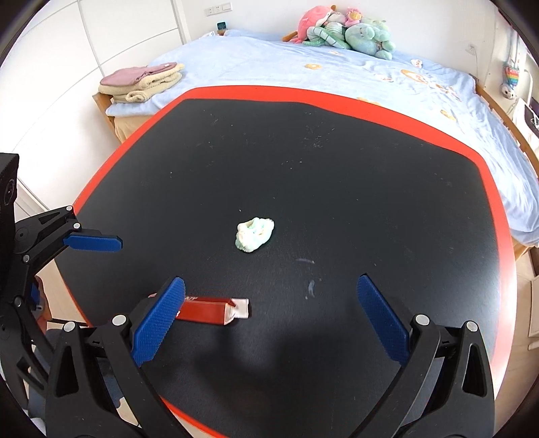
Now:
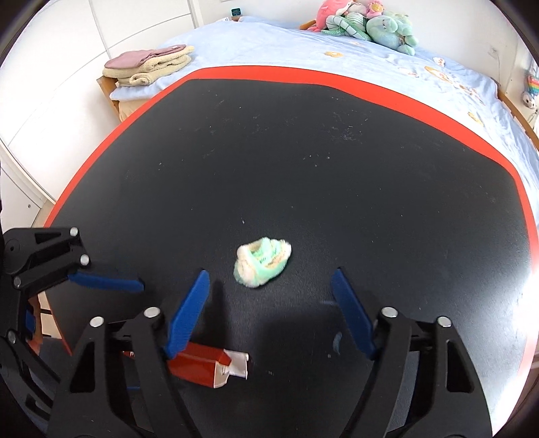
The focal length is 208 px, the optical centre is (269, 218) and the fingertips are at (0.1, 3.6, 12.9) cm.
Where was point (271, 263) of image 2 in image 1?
[261, 233]
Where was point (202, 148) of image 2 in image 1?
[204, 159]
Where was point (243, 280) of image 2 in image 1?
[242, 246]
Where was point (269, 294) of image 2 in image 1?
[261, 256]
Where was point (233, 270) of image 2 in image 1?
[235, 239]
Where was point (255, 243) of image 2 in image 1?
[249, 221]
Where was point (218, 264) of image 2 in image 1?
[222, 239]
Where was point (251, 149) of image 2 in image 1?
[243, 159]
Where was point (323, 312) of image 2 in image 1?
[302, 267]
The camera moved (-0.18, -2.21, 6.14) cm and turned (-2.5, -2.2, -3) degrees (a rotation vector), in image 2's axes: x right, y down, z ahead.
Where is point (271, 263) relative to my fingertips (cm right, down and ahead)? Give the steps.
In image 1: (261, 233)
Lens distortion: small
With the camera's turn undone = (261, 233) rotated by (2.5, 2.2, 3) degrees = (268, 224)
Shift in y = 224 - 263 = -39 px
Pixels from centre = 224 - 218 = 6 px
Depth = (focal length · move down - pixels from centre · move ahead) / shift = (208 · (-2.21) - 6 · 6.14) / (-39) = (-459.68 - 36.84) / (-39) = -496.52 / (-39) = 12.7 cm
Right of the camera = (x - centre x) · depth / focal length = (271 - 269) · 12.7 / 208 = 0.1 cm
Down from the camera = (y - centre y) · depth / focal length = (263 - 218) · 12.7 / 208 = 2.7 cm
Offset = (right, down, depth) - fingertips = (0.1, 2.7, 12.7) - (0.1, 3.6, 12.9) = (0.0, -0.9, -0.2) cm
Between the fingers? yes
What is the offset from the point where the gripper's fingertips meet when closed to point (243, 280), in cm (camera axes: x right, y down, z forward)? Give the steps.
In image 1: (242, 246)
Lens distortion: small
With the camera's turn undone = (242, 246) rotated by (2.5, 2.2, 3) degrees = (249, 235)
Shift in y = 235 - 280 = -45 px
Pixels from centre = 235 - 218 = 17 px
Depth = (focal length · move down - pixels from centre · move ahead) / shift = (208 · (-2.21) - 17 · 6.14) / (-45) = (-459.68 - 104.38) / (-45) = -564.06 / (-45) = 12.5 cm
Right of the camera ≈ -1.6 cm
Down from the camera ≈ 3.9 cm
Offset = (right, down, depth) - fingertips = (-1.6, 3.9, 12.5) - (0.1, 3.6, 12.9) = (-1.7, 0.3, -0.4) cm
Between the fingers? yes
